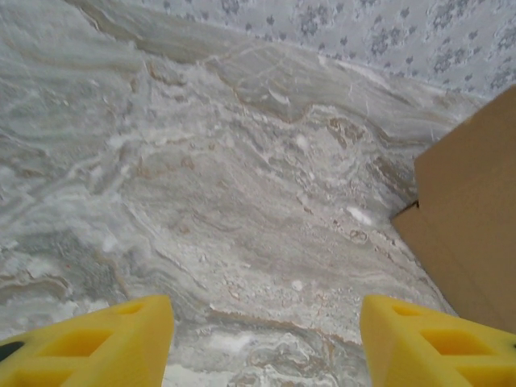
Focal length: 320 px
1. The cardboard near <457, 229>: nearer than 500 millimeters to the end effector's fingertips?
Yes
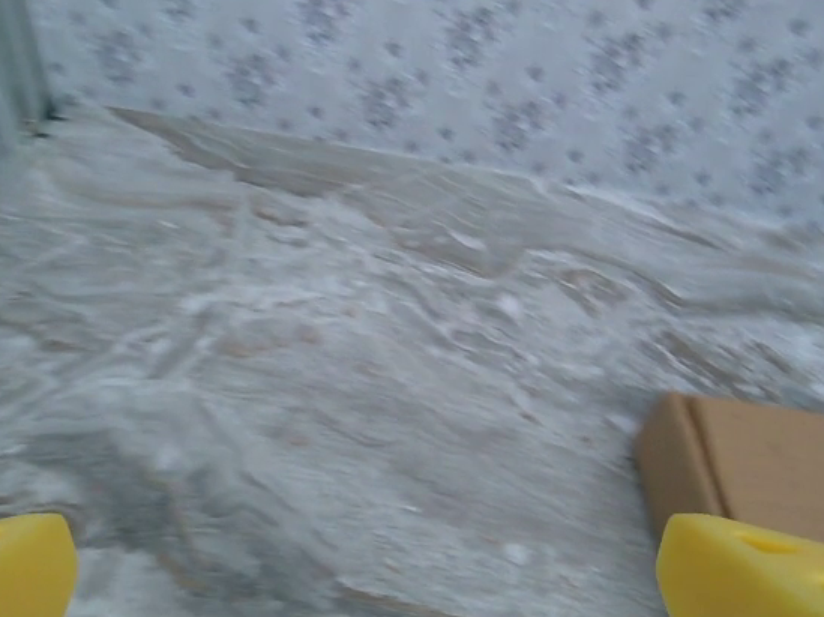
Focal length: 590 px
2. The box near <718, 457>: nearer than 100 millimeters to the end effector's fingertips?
No
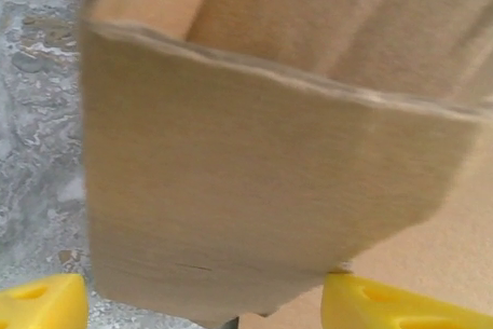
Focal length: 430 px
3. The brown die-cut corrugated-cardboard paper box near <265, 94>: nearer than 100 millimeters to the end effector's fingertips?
Yes
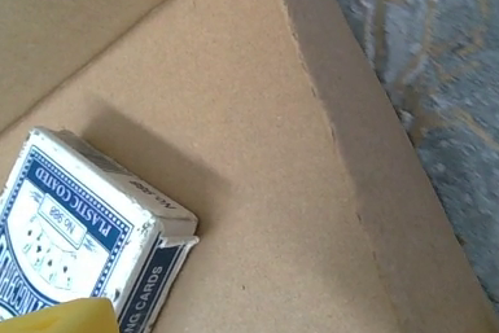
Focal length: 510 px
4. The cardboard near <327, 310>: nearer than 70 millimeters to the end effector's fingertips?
Yes
